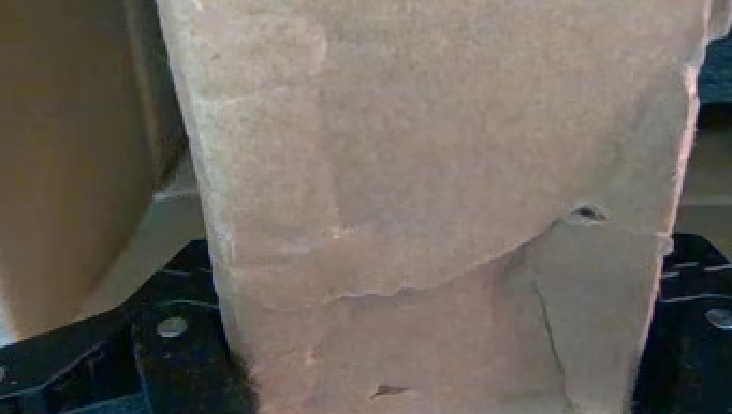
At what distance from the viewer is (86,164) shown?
0.325 meters

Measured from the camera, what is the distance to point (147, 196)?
15.25 inches

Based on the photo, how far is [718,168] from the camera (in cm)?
41.9

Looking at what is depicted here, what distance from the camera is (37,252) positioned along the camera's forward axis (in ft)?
0.937

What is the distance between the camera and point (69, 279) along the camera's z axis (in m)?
0.310

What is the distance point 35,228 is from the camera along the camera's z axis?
0.936ft

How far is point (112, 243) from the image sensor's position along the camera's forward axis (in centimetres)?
34.8

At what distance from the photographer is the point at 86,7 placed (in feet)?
1.052
